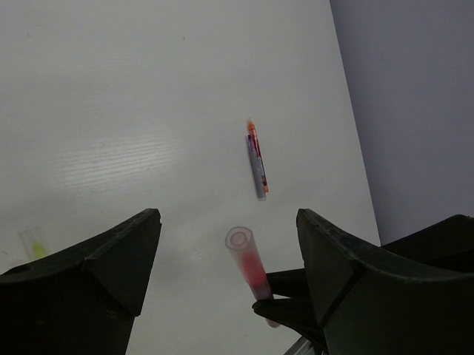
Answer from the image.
Operator: Am I, at my fingertips, closer than 20 centimeters to the orange pen at 250,126? (Y/N)
Robot: N.
Operator: Am I, at my fingertips, closer than 3 centimeters to the pink pen at 241,244? (Y/N)
Robot: Y.
